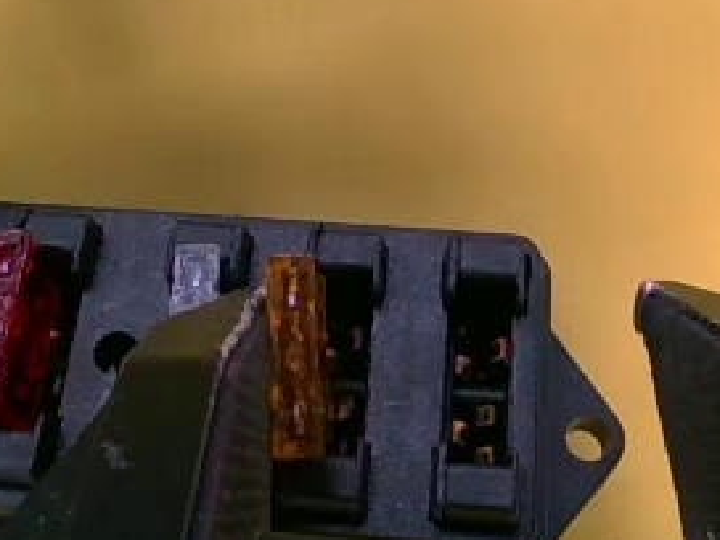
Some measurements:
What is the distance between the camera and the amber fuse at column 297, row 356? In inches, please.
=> ~4.2 in
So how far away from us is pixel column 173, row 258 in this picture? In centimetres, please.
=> ~11.0 cm
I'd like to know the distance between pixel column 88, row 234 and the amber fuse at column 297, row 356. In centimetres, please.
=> ~3.1 cm
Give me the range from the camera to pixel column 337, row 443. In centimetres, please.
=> ~11.3 cm
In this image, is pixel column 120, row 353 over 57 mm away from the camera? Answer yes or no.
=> yes
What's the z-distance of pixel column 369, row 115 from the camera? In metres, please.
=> ~0.149 m
